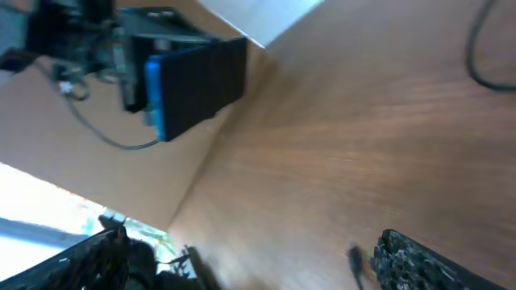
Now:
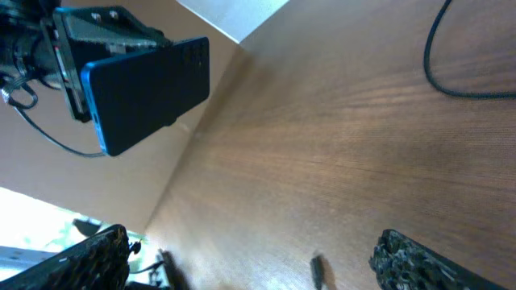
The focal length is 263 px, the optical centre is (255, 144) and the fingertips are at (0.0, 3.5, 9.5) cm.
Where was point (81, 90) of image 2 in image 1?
[138, 82]
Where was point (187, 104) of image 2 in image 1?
[229, 99]
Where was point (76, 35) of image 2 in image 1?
[139, 31]
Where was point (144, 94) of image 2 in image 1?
[194, 86]
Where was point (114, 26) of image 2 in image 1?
[168, 24]
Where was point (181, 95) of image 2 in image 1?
[224, 90]
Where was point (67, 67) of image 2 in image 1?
[126, 61]
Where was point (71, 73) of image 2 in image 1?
[128, 67]
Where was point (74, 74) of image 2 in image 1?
[131, 68]
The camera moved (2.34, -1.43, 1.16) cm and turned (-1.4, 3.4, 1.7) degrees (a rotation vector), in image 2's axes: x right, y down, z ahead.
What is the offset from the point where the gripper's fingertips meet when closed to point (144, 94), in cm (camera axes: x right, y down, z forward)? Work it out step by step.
Match in image 1: (194, 86)
Lens distortion: small
Corrected for the turn = (194, 86) rotated by (1.4, -3.4, -1.7) degrees = (175, 80)
Disparity in x = 175 - 144 = 31 px
Pixels from centre = 175 - 255 = -80 px
Depth = (focal length * move right - pixels from centre * move ahead) / disparity = (263 * 2.34 - (-80) * 1.16) / 31 = (615.42 - (-92.8)) / 31 = 708.22 / 31 = 22.8 cm
Right of the camera = (x - centre x) * depth / focal length = (144 - 255) * 22.8 / 263 = -9.6 cm
Down from the camera = (y - centre y) * depth / focal length = (94 - 144) * 22.8 / 263 = -4.3 cm
Offset = (right, down, depth) - fingertips = (-9.6, -4.3, 22.8) - (0.0, 3.5, 9.5) = (-9.6, -7.8, 13.3) cm
Between the fingers? no
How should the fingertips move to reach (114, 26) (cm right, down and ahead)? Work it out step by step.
Match in image 1: (168, 24)
Lens distortion: small
Corrected for the turn = (168, 24) rotated by (1.4, -3.4, -1.7) degrees = (145, 16)
Disparity in x = 145 - 114 = 31 px
Pixels from centre = 145 - 255 = -110 px
Depth = (focal length * move right - pixels from centre * move ahead) / disparity = (263 * 2.34 - (-110) * 1.16) / 31 = (615.42 - (-127.6)) / 31 = 743.02 / 31 = 24.0 cm
Right of the camera: about -13.0 cm
Down from the camera: about -10.9 cm
Offset = (right, down, depth) - fingertips = (-13.0, -10.9, 24.0) - (0.0, 3.5, 9.5) = (-13.0, -14.4, 14.5) cm
Between the fingers? no
